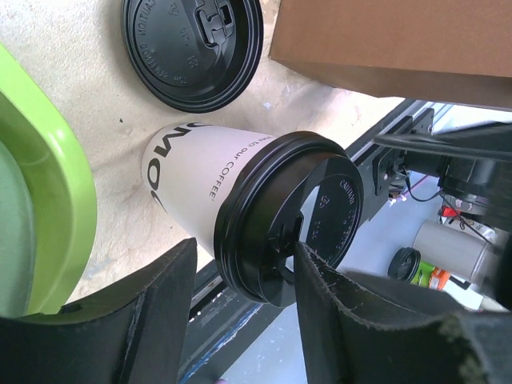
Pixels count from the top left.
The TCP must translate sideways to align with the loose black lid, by 0.03 m to the left.
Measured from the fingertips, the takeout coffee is 0.04 m away.
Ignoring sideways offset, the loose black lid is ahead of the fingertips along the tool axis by 0.12 m.
